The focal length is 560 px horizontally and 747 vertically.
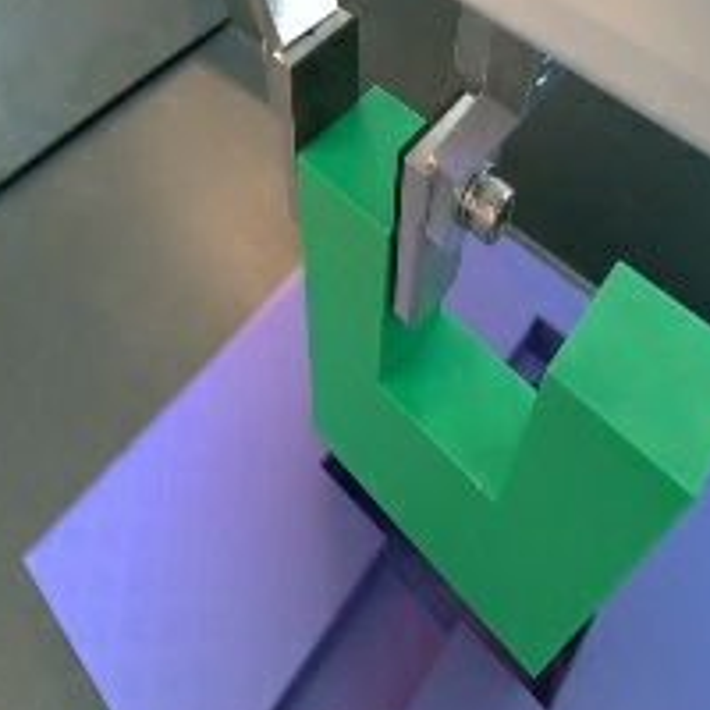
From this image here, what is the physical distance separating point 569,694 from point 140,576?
0.506ft

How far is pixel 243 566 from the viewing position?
0.671 ft

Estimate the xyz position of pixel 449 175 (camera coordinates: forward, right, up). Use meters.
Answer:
(0.109, 0.018, 0.026)

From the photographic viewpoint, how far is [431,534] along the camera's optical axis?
18.6 centimetres

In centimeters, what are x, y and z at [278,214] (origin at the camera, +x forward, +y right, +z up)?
(36.2, -5.0, 6.9)

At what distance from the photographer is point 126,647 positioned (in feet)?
0.62

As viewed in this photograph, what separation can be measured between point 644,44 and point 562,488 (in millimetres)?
78

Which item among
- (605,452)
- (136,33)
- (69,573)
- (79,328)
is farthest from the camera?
(136,33)

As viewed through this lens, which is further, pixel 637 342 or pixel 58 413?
pixel 58 413

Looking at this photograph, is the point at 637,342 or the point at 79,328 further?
the point at 79,328

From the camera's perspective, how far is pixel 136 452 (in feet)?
0.74

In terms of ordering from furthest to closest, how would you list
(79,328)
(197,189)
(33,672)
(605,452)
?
(197,189)
(79,328)
(33,672)
(605,452)

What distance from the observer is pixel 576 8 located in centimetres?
6.9

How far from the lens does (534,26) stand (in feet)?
0.24

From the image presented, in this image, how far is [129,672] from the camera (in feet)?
0.61

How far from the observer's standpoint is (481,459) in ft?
0.50

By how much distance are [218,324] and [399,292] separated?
20.6 cm

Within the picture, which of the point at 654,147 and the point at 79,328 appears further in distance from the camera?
the point at 79,328

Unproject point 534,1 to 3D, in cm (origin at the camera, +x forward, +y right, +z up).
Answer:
(7.2, 2.3, 3.4)

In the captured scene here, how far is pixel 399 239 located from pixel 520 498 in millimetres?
57

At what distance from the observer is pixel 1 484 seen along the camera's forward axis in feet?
0.90

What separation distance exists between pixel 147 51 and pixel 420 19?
0.704 feet

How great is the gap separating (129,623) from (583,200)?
28.9cm
